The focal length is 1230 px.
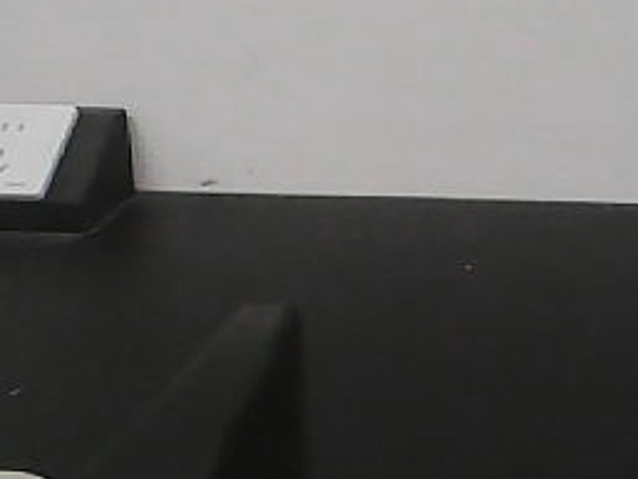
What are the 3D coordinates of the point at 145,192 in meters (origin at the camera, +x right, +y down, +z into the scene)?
(-0.136, -0.039, 1.007)

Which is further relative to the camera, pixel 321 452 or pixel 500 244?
pixel 500 244

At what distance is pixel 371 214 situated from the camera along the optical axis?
92.9cm

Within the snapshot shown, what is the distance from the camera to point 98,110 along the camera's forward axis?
38.59 inches

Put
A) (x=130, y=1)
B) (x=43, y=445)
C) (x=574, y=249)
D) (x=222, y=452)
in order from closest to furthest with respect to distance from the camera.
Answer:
(x=222, y=452) → (x=43, y=445) → (x=574, y=249) → (x=130, y=1)

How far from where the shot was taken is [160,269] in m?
0.859

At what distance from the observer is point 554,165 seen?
36.24 inches

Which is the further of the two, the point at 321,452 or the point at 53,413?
the point at 53,413

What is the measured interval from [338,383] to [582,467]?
154mm

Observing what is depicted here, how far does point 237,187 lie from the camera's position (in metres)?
0.991

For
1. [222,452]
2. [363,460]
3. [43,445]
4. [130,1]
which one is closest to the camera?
[222,452]

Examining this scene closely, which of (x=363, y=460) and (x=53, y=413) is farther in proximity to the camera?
(x=53, y=413)

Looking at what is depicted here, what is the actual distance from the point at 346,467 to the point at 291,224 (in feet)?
1.050

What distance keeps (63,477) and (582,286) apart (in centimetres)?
33.4

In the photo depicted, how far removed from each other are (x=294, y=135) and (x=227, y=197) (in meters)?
0.073

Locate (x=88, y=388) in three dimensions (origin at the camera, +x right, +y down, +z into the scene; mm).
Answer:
(-124, 80, 719)

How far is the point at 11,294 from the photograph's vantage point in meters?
0.842

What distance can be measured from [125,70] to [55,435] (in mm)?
373

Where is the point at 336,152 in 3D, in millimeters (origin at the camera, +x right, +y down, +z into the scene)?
(13, -67, 958)

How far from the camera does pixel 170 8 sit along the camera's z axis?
941 millimetres

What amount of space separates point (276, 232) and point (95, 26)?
0.219 m

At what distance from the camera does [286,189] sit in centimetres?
98.1

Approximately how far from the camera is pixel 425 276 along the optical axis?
815mm
